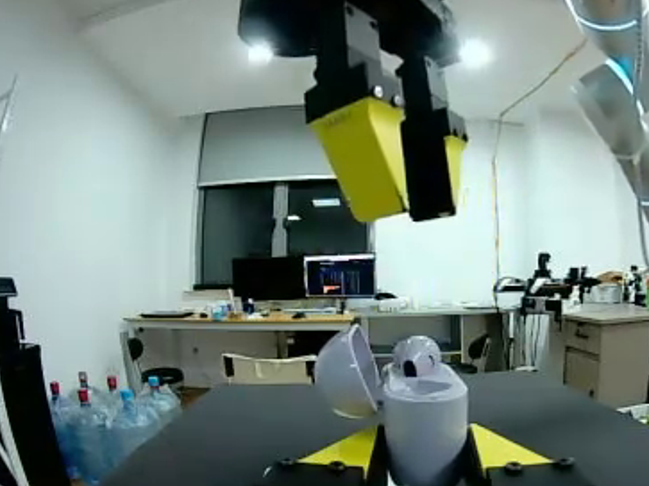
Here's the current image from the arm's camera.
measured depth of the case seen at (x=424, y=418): 0.09 m.
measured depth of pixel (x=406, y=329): 2.76 m.
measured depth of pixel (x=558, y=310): 1.82 m.
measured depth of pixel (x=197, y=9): 1.84 m.
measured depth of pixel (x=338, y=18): 0.12 m.
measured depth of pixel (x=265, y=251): 3.24 m.
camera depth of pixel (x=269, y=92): 2.98 m.
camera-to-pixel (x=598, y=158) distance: 2.72 m.
